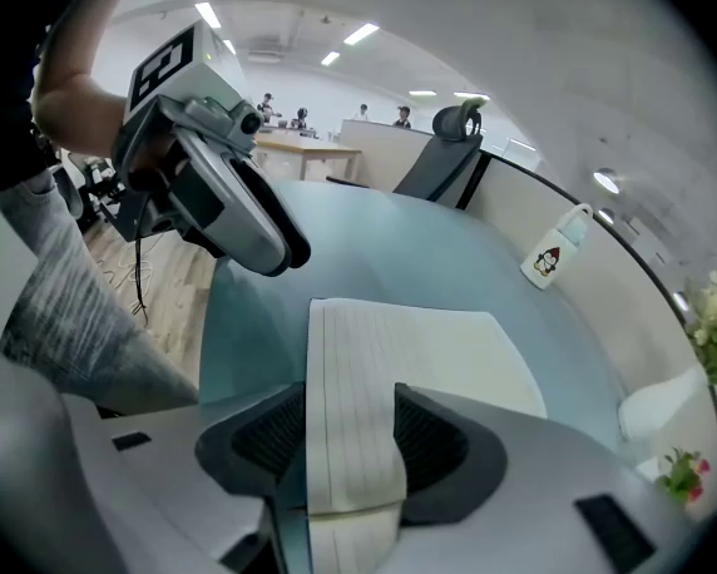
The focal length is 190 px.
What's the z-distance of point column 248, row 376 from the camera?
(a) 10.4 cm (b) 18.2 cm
a
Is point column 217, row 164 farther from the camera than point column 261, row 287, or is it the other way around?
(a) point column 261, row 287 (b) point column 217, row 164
a
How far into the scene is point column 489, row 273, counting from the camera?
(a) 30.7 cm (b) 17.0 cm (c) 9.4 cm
a
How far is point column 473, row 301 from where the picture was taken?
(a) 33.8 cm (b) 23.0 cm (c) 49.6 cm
b
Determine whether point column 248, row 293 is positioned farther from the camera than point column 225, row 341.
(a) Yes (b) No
a
